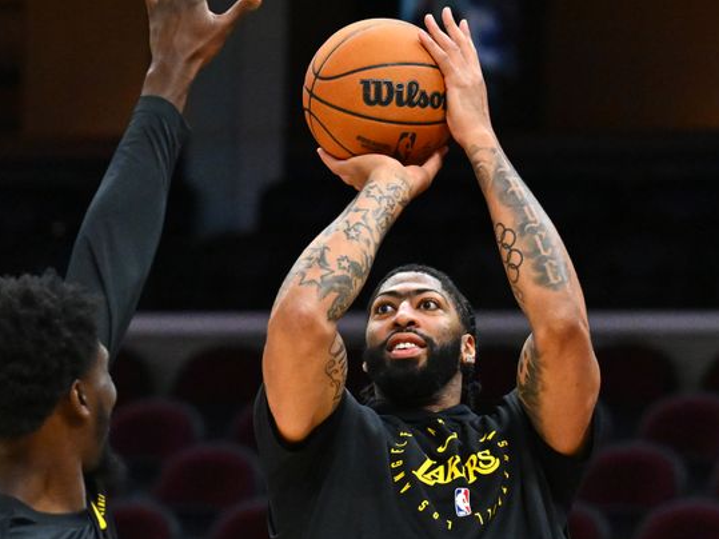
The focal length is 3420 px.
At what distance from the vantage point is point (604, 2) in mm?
20648

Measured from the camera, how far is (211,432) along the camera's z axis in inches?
544

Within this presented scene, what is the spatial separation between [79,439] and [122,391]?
962 cm

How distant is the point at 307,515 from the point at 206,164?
12599 mm

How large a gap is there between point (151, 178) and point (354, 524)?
620 mm

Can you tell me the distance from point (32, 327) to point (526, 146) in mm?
15009

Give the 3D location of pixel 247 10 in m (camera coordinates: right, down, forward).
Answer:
(-0.18, -0.42, 5.56)

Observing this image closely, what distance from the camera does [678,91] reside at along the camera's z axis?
1993 cm

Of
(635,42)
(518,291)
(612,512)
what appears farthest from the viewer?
(635,42)

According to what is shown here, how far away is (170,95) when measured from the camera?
217 inches

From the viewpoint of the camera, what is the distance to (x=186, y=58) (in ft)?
18.1

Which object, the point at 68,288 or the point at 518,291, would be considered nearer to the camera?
the point at 68,288

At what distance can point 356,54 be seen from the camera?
5.99m

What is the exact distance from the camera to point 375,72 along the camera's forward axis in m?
5.87

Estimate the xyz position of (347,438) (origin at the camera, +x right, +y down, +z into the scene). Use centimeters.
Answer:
(-2, 27, 539)

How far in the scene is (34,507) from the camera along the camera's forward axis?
435 centimetres

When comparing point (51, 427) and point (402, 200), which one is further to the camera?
point (402, 200)

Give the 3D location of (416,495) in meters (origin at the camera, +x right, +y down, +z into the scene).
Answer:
(0.09, 0.35, 5.32)

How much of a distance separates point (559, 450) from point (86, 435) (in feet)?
4.05

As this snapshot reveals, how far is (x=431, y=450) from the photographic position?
5449mm

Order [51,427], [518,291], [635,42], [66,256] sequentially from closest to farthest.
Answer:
[51,427] → [518,291] → [66,256] → [635,42]

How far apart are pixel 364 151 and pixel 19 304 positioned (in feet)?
5.68
